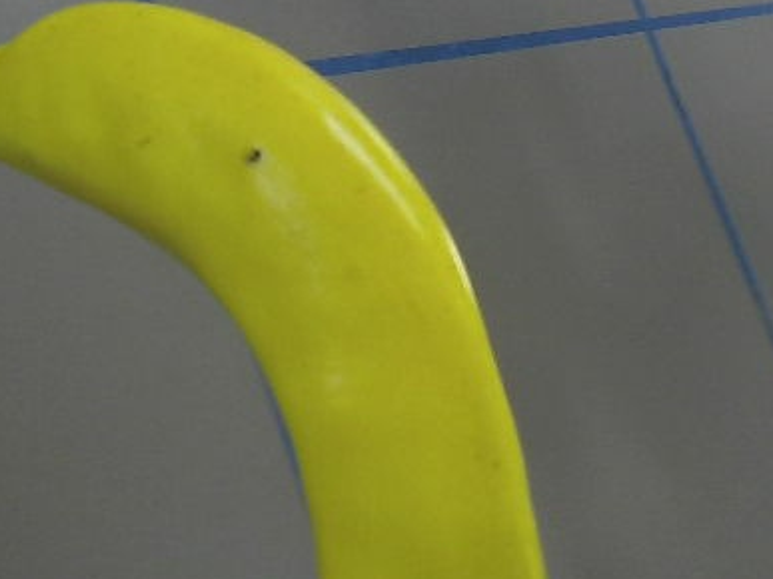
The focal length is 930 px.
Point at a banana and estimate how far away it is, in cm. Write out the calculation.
Location: (158, 114)
Edges: (4, 45), (542, 565)
Span in pixels = √((542 − 4)² + (565 − 45)²) = 748 px
True span ≈ 11.2 cm
Distance from the camera = focal length × true span / span in pixels = 930 × 11.2 / 748 = 13.9 cm
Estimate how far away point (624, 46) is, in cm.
65.9
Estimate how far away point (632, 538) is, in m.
0.527
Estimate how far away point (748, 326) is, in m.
0.647
